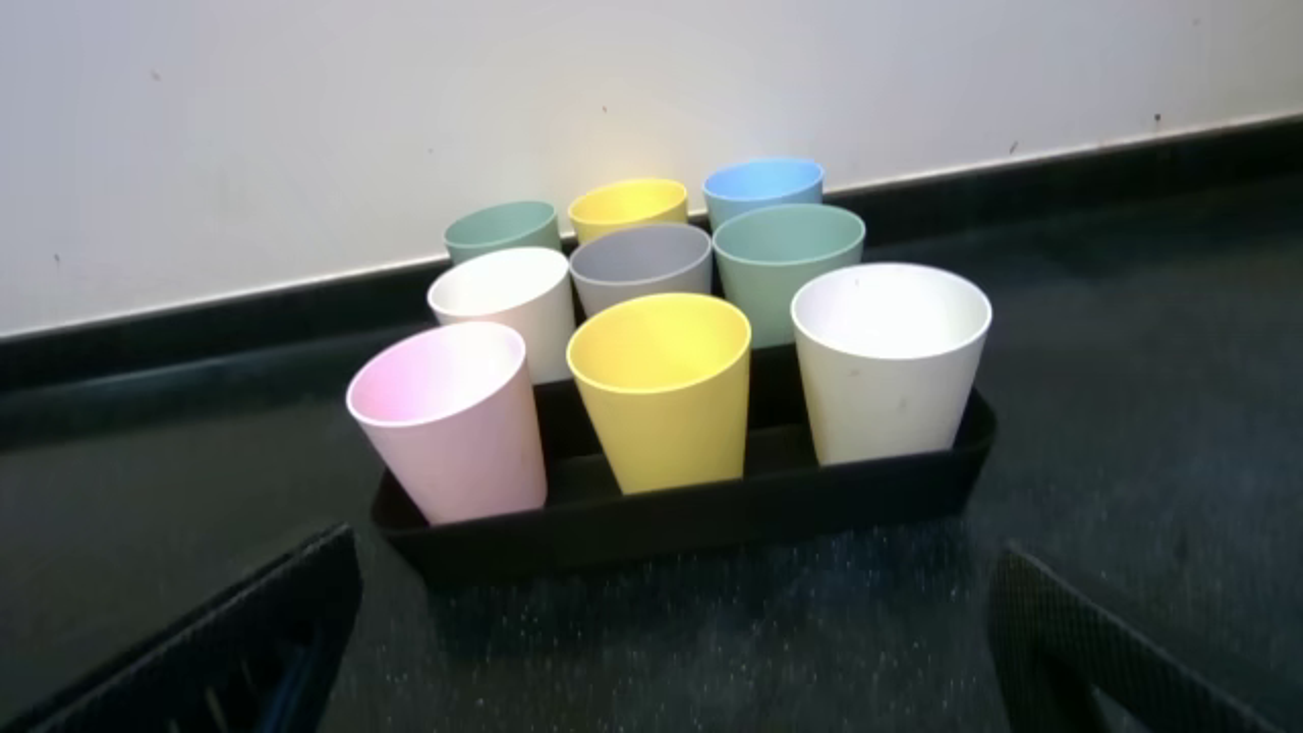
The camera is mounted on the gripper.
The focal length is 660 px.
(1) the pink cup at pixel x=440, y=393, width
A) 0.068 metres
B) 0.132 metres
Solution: A
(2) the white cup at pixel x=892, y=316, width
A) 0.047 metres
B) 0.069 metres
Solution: B
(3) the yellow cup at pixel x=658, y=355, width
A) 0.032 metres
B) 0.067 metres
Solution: B
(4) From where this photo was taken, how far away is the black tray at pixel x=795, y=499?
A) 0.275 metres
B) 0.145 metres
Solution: A
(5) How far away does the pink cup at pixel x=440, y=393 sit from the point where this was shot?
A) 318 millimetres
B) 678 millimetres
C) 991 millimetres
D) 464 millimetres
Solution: A
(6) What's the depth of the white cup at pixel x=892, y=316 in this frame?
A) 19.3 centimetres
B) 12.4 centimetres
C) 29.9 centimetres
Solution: C
